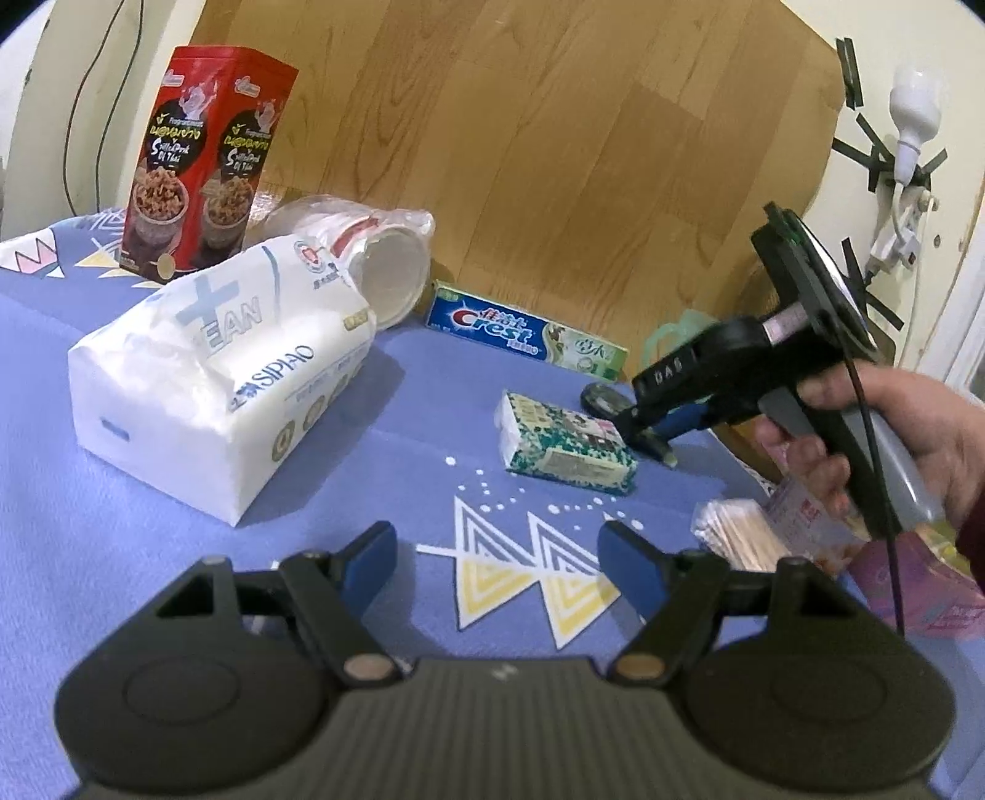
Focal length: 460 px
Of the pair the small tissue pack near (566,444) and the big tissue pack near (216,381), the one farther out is the small tissue pack.
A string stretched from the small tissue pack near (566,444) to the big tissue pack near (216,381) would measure 17 cm.
